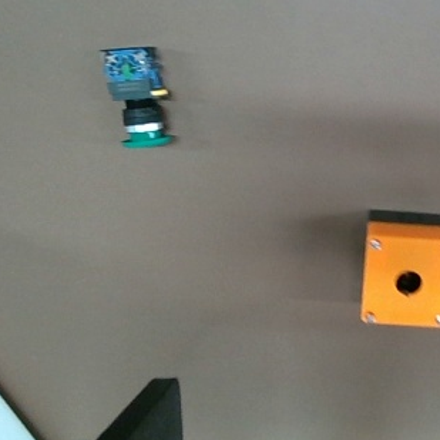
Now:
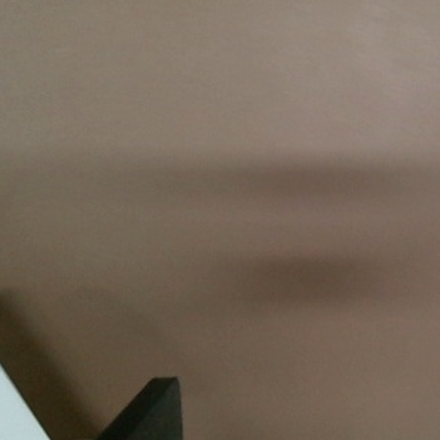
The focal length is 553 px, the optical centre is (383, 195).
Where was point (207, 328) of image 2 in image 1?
out of view
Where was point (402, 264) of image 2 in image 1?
[86, 25]
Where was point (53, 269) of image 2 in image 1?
out of view
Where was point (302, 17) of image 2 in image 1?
out of view
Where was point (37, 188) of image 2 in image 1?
out of view
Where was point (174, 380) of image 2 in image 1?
on the gripper
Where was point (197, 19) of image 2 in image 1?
out of view
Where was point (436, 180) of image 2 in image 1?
out of view
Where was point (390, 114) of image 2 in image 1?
out of view
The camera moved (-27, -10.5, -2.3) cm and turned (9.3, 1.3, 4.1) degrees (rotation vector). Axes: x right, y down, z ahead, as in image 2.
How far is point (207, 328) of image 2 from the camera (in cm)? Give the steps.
In image 1: out of view, so can't triangulate
Depth ≈ 46.9 cm
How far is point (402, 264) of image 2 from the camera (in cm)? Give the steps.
In image 1: (86, 25)
Lens distortion: small
Without the rotation = (86, 25) rotated by (-9.3, -1.3, -4.1) degrees = (72, 139)
Shift in x = 72 − 402 = -330 px
Pixels from centre = 72 − 383 = -311 px
Depth = (focal length × move right − pixels from centre × move ahead) ÷ shift = (553 × (-27) − (-311) × (-2.3)) ÷ (-330) = (-14931 − 715.3) ÷ (-330) = -15646.3 ÷ (-330) = 47.4 cm
